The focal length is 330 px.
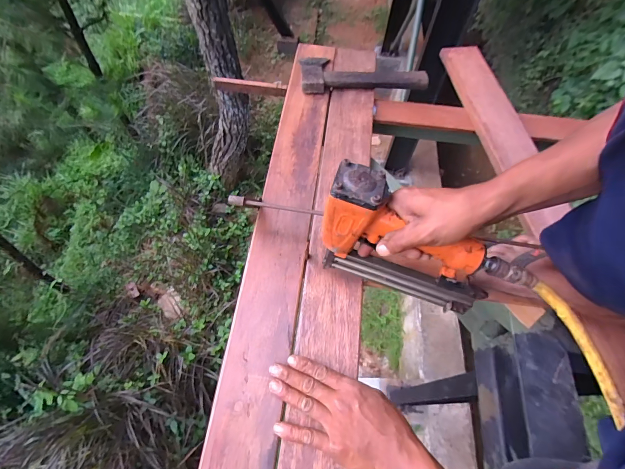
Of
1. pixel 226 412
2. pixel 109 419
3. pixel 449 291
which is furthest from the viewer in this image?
pixel 109 419

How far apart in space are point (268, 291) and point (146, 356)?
2325 mm

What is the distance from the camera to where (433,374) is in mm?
2199

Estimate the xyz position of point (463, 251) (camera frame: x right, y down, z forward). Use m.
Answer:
(0.173, 0.020, 0.383)

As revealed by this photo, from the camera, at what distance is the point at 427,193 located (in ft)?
1.209

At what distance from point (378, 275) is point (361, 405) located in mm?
165

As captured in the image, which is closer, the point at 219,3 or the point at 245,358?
the point at 245,358

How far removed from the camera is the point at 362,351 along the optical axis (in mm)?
2781

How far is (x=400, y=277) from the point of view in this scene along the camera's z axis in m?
0.461

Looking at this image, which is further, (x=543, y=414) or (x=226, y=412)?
(x=543, y=414)

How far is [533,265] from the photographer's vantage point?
18.91 inches

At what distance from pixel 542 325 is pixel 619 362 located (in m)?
0.093

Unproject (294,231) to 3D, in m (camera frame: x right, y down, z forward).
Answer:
(-0.030, -0.004, 0.539)

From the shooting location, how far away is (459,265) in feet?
1.274

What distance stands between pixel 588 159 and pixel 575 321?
0.190m

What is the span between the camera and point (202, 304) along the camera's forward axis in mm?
2756

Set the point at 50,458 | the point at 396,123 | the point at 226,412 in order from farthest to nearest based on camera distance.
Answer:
the point at 50,458 > the point at 396,123 > the point at 226,412

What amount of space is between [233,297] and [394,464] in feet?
8.624

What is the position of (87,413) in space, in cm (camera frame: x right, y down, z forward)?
(-124.4, 99.1, 185.2)

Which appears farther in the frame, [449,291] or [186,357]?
[186,357]

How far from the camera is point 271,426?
0.409 meters

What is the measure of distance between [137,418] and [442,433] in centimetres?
190.6

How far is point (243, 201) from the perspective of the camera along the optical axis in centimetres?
47.3
